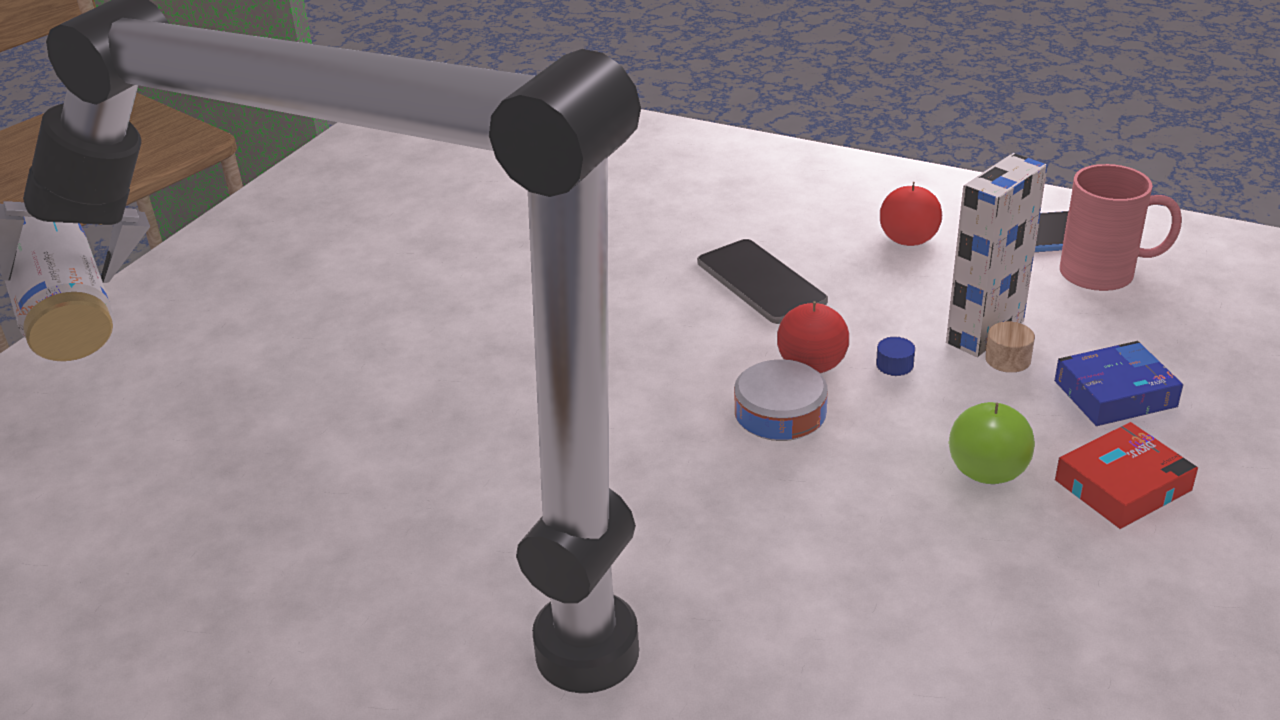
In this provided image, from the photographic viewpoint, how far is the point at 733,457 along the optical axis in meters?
1.211

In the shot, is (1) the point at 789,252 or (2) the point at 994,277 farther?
(1) the point at 789,252

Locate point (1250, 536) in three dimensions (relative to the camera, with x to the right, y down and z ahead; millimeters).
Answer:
(496, 144, 1103)

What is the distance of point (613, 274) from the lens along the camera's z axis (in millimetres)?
1463

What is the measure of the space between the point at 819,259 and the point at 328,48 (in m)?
0.738

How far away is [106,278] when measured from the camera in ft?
3.693

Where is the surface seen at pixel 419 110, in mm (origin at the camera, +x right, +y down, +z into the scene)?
(-128, -145, 790)

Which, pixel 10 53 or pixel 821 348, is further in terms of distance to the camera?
pixel 10 53

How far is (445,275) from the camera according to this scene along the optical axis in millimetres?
1476

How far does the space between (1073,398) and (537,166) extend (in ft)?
2.288

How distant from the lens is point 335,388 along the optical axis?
1.319 m

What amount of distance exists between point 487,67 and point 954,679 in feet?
10.203

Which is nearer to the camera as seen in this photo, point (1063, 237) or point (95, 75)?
point (95, 75)

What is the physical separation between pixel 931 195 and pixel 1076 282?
0.580 feet

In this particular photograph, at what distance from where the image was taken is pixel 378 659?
1.037 meters

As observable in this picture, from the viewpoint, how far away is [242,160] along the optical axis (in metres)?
2.846

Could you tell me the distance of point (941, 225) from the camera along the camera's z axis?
1516mm

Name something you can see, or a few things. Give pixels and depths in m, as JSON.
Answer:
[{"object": "cap", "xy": [895, 356], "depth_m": 1.286}, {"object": "phone", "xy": [760, 279], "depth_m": 1.428}]
